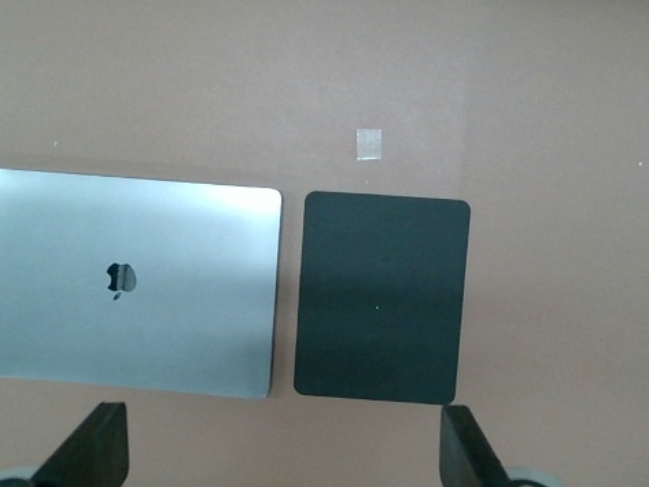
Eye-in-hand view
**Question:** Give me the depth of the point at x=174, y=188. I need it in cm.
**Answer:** Approx. 52.3 centimetres

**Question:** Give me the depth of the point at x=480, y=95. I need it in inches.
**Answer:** Approx. 20.2 inches

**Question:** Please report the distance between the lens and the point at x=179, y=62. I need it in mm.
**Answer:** Approx. 516 millimetres

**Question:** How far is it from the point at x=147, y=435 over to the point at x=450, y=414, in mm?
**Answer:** Approx. 494 millimetres

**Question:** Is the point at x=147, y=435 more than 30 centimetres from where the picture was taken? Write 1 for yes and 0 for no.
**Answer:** 1

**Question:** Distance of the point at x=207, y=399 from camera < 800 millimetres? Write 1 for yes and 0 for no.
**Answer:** 1

